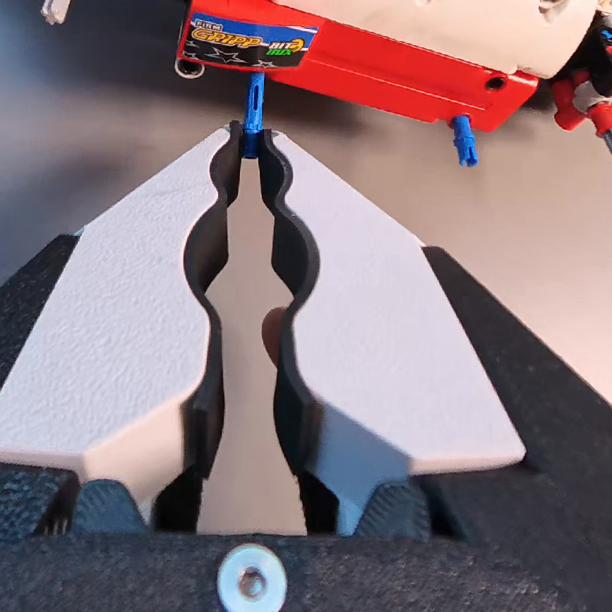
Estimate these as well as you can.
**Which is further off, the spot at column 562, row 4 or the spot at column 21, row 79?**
spot at column 21, row 79

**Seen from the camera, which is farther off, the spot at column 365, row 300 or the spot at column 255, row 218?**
spot at column 255, row 218

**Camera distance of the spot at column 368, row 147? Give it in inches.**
7.5

